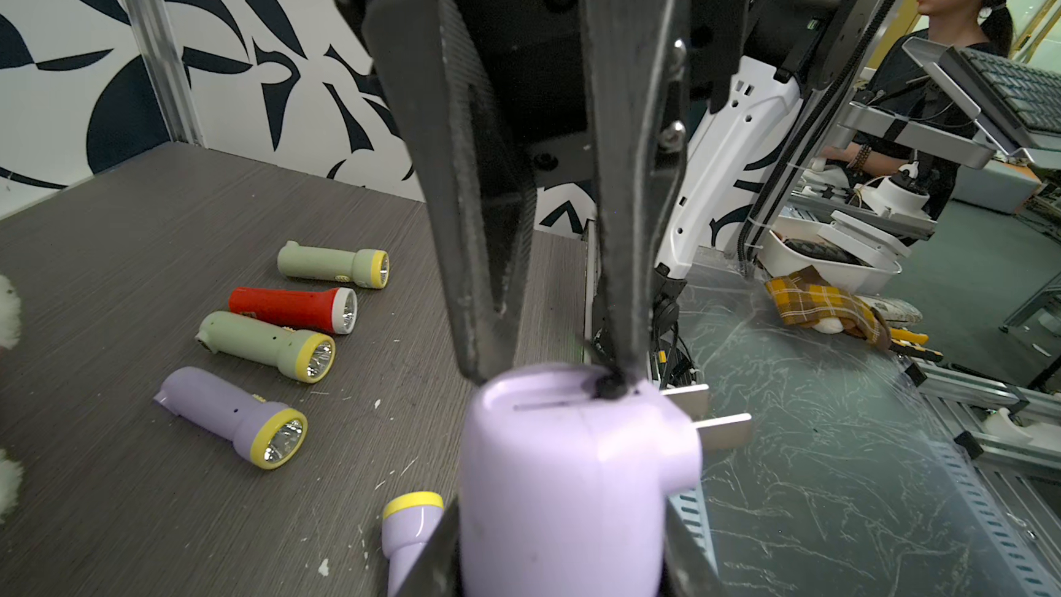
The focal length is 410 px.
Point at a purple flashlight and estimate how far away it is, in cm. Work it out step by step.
Pixel: (265, 428)
Edge pixels: (169, 376), (296, 449)
Apparent span = √((296 - 169)² + (449 - 376)²) = 146 px
Real span ≈ 12.2 cm
Distance = focal length · real span / apparent span = 410 · 12.2 / 146 = 34.3 cm
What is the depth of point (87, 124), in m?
0.59
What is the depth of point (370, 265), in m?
0.51
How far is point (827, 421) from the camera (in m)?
0.53
